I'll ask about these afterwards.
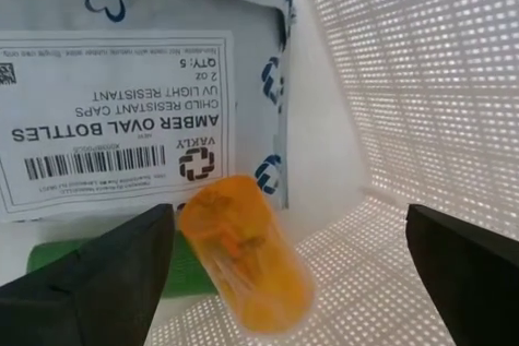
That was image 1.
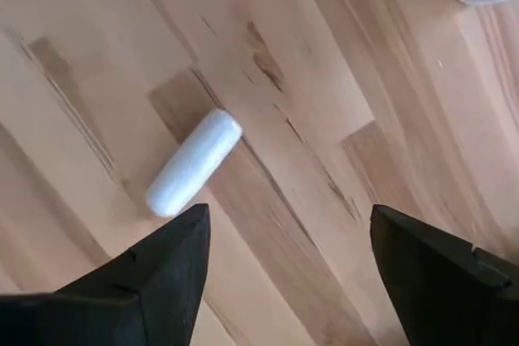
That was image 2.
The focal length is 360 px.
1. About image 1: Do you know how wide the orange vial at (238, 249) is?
Close to 3.8 cm.
